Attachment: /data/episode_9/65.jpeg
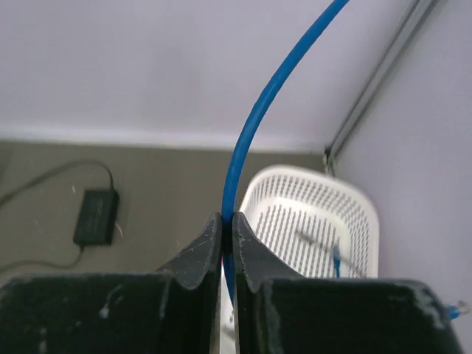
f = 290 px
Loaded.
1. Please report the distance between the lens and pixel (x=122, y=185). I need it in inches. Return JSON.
{"result_in": 23.8}
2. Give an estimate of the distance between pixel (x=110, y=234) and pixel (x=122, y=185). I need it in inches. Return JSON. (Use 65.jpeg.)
{"result_in": 4.5}
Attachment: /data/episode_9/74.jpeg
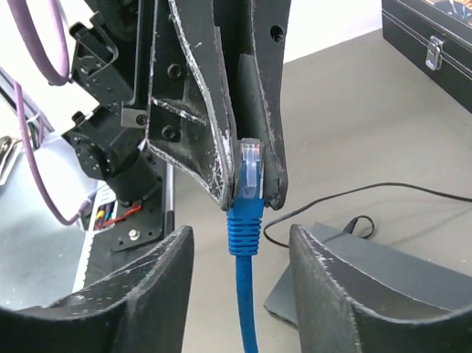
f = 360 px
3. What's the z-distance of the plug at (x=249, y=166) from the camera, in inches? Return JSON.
{"result_in": 5.0}
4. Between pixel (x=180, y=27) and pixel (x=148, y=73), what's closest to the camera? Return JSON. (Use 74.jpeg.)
{"result": "pixel (x=180, y=27)"}
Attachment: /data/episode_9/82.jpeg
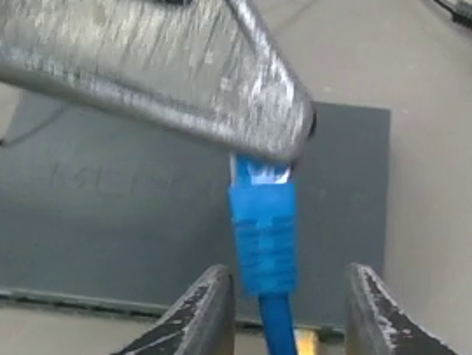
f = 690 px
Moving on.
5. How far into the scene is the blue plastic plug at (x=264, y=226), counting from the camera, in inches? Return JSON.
{"result_in": 5.3}
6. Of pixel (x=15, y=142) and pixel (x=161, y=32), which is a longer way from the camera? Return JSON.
{"result": "pixel (x=15, y=142)"}
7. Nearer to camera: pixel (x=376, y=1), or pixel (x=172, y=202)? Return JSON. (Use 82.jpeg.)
{"result": "pixel (x=172, y=202)"}
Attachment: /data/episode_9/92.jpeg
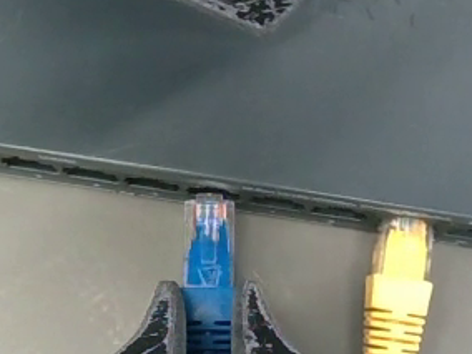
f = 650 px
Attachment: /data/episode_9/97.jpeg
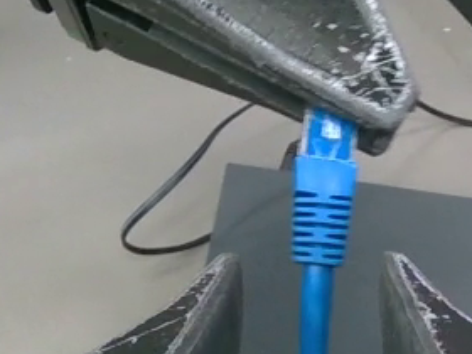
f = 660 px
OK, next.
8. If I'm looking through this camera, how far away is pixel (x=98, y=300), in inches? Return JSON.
{"result_in": 11.8}
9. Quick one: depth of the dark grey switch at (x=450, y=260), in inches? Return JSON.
{"result_in": 11.2}
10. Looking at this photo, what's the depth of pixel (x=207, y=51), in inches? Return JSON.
{"result_in": 5.7}
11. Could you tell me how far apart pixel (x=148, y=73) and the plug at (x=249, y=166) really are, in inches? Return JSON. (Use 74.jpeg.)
{"result_in": 3.7}
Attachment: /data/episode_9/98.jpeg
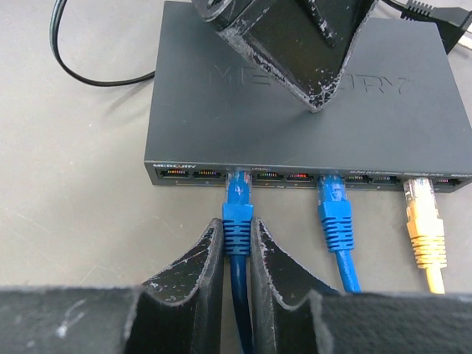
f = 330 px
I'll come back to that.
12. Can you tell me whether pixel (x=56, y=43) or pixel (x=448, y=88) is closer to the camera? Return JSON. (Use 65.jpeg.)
{"result": "pixel (x=448, y=88)"}
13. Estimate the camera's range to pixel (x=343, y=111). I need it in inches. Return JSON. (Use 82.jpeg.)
{"result_in": 11.5}
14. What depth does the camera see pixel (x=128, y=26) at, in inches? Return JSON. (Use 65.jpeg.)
{"result_in": 18.2}
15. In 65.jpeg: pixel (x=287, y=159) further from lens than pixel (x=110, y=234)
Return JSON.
{"result": true}
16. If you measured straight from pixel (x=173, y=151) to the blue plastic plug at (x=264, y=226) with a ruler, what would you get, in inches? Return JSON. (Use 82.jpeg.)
{"result_in": 6.1}
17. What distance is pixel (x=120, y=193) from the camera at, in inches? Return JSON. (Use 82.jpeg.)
{"result_in": 10.9}
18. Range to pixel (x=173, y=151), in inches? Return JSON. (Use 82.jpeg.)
{"result_in": 11.2}
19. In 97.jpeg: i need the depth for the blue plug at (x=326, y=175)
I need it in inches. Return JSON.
{"result_in": 5.3}
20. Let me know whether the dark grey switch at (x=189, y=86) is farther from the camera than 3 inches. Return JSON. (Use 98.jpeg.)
{"result": true}
